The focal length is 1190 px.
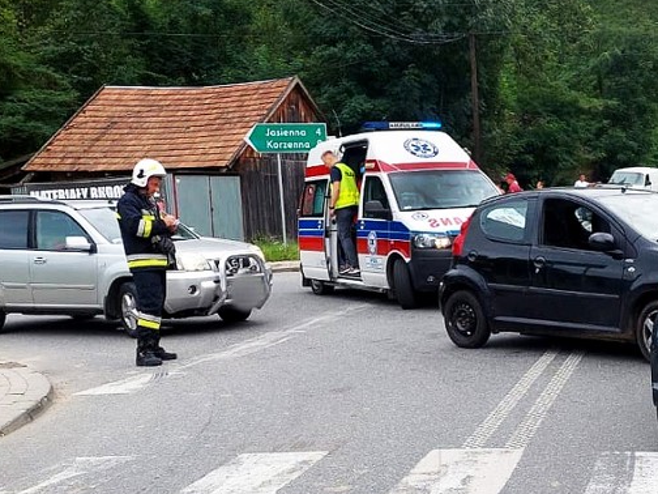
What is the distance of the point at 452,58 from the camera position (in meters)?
46.0

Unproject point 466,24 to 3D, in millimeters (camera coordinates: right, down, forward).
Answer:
(5219, -8431, 44829)

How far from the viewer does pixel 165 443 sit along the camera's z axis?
8.32 metres

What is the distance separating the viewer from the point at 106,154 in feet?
113

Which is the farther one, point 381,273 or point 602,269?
point 381,273

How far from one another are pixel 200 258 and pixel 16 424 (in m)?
5.27

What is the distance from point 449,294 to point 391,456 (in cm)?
486

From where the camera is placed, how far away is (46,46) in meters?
42.6

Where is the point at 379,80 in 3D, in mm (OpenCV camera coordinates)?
(1955, -6472, 46065)

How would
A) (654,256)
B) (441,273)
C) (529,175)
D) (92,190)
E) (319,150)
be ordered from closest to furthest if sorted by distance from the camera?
(654,256) → (441,273) → (319,150) → (92,190) → (529,175)

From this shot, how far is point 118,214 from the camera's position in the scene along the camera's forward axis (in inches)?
464

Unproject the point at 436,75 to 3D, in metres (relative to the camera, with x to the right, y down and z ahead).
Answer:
(4.23, -6.74, 46.54)

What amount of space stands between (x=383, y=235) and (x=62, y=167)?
20.0 m

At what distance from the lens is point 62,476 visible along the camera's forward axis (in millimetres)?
7466

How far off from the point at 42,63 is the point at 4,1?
438 cm

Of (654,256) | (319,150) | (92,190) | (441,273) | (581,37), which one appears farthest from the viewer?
(581,37)

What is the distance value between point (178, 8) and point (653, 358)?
41157 mm

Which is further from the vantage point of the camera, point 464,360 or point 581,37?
point 581,37

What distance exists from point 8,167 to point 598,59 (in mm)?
39135

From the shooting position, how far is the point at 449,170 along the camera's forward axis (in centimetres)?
1705

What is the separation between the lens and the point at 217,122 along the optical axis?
3416 cm

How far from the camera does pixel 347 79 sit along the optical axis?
45931mm

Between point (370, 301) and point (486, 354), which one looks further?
point (370, 301)
